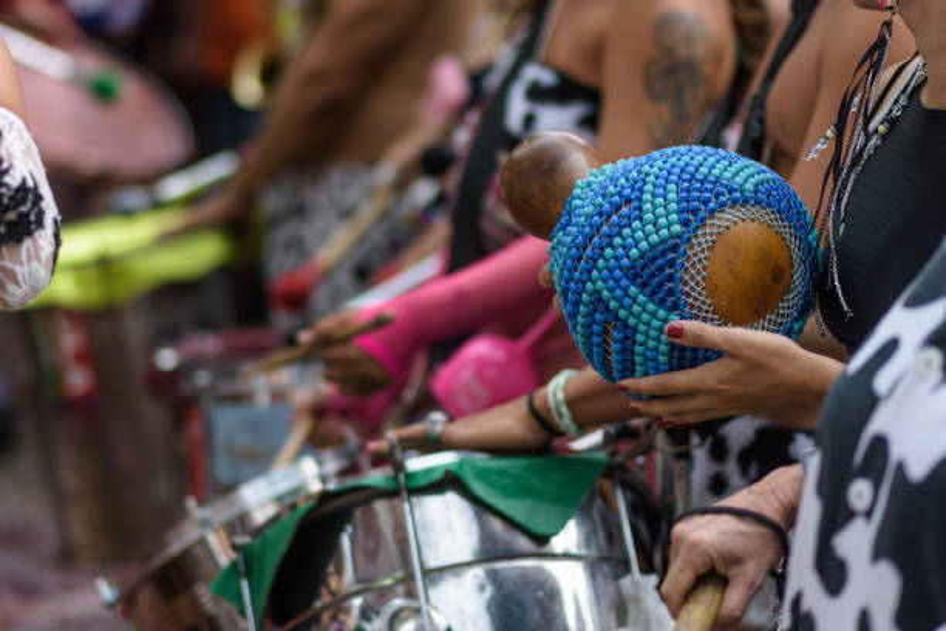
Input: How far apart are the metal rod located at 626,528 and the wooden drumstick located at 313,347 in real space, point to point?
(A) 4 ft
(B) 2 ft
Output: (B) 2 ft
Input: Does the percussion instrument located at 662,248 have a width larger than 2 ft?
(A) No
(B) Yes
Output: (A) No
